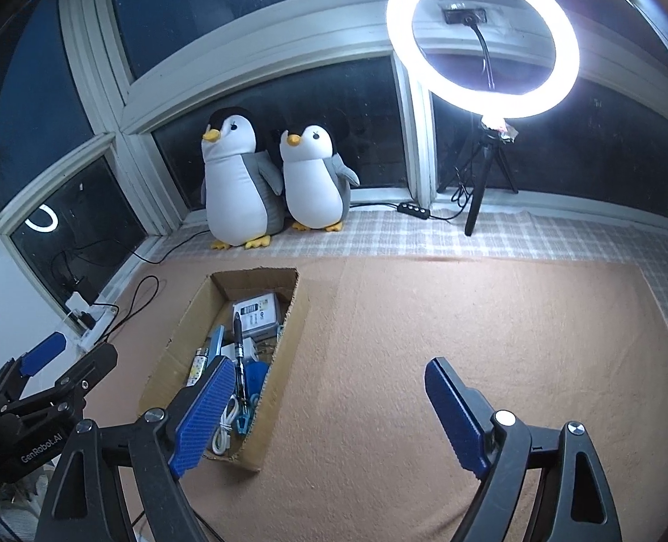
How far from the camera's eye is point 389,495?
200mm

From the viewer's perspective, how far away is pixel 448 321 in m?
0.338

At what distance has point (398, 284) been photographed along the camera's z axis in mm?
403

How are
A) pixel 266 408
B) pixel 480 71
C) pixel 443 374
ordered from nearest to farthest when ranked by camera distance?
pixel 443 374, pixel 266 408, pixel 480 71

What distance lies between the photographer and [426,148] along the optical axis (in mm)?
456

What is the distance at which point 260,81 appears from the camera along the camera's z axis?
17.76 inches

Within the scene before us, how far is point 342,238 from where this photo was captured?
0.522 metres

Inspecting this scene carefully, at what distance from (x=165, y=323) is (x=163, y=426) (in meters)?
0.475

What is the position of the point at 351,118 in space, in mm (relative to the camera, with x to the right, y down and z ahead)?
(37, -308, 495)

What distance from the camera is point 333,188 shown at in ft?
1.606

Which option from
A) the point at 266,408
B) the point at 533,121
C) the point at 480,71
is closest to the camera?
the point at 266,408

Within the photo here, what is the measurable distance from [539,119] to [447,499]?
2.074 feet

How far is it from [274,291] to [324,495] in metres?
0.286

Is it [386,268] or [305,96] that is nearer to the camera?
[386,268]

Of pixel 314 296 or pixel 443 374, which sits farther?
pixel 314 296

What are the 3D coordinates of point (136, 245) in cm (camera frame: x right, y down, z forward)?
(-59.7, -8.7, 68.0)

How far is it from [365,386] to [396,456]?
3.63 inches

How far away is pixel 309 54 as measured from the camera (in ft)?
1.201

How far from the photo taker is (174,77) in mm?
409

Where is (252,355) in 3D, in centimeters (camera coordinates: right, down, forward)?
(-10.5, 10.8, 33.4)

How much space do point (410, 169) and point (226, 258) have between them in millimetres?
425

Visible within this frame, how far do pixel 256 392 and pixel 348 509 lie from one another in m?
0.174

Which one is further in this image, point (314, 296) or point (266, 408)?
point (314, 296)
